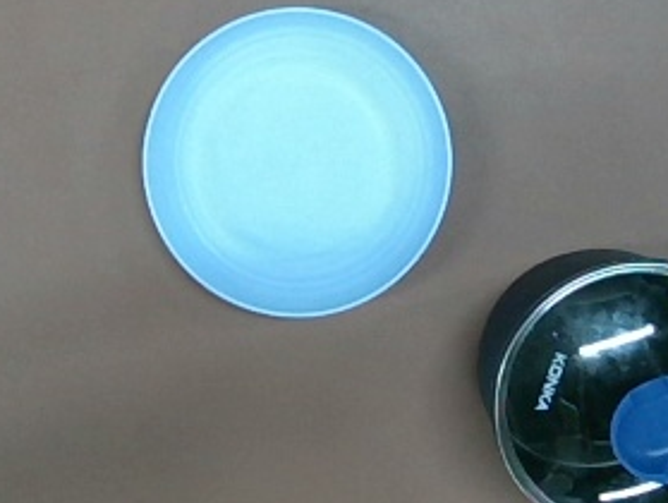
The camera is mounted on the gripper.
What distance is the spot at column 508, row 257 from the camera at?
About 63.0 cm

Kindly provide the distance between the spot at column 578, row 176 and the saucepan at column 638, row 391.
About 16.0 cm

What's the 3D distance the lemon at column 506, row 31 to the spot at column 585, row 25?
Lemon not visible

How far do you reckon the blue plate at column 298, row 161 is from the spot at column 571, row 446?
About 24.9 cm

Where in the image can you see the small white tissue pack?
No small white tissue pack in this image

